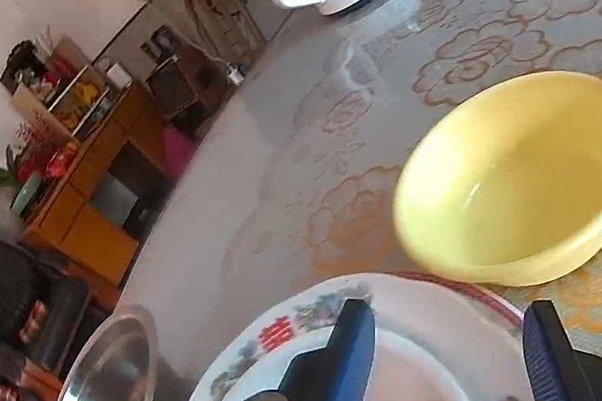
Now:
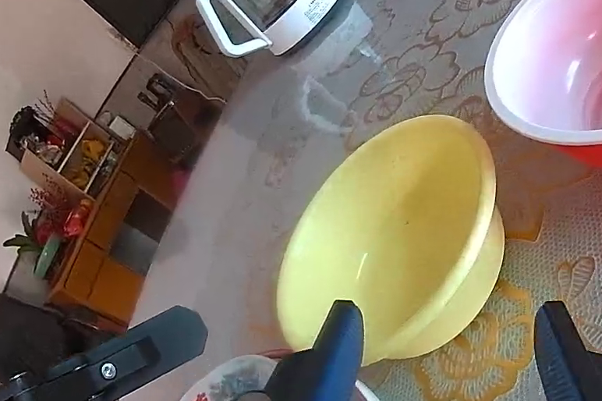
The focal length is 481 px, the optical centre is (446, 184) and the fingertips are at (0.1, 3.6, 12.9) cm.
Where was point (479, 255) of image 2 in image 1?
out of view
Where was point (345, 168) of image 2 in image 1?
[468, 109]
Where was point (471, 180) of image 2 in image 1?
out of view
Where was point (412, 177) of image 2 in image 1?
[529, 127]
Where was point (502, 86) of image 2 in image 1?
out of view
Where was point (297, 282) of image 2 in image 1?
[415, 206]
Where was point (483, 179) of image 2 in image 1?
out of view
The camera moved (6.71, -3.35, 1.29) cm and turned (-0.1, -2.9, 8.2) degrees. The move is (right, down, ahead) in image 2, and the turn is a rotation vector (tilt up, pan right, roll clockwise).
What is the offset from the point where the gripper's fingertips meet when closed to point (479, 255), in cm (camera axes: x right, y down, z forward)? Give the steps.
Same point in image 1: out of view, so can't triangulate
Estimated depth ≈ 16.2 cm
Right of the camera = (x − centre x) × depth / focal length = (479 − 446) × 16.2 / 481 = 1.1 cm
Down from the camera = (y − centre y) × depth / focal length = (255 − 184) × 16.2 / 481 = 2.4 cm
From the fingertips = (right, down, depth) − fingertips = (1.1, 2.4, 16.2) − (0.1, 3.6, 12.9) = (1.0, -1.2, 3.3) cm
Between the fingers? no
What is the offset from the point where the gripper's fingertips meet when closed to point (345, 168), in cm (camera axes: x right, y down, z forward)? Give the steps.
Same point in image 1: (468, 109)
Lens distortion: small
Corrected for the turn = (468, 109) rotated by (0.1, 2.9, -8.2) degrees = (481, 104)
Disparity in x = 481 − 345 = 136 px
Pixels from centre = 481 − 446 = 35 px
Depth = (focal length × move right − pixels from centre × move ahead) / disparity = (481 × 6.71 − 35 × 1.29) / 136 = (3227.51 − 45.15) / 136 = 3182.36 / 136 = 23.4 cm
Right of the camera = (x − centre x) × depth / focal length = (345 − 446) × 23.4 / 481 = -4.9 cm
Down from the camera = (y − centre y) × depth / focal length = (168 − 184) × 23.4 / 481 = -0.8 cm
From the fingertips = (right, down, depth) − fingertips = (-4.9, -0.8, 23.4) − (0.1, 3.6, 12.9) = (-5.0, -4.4, 10.5) cm
Between the fingers? no
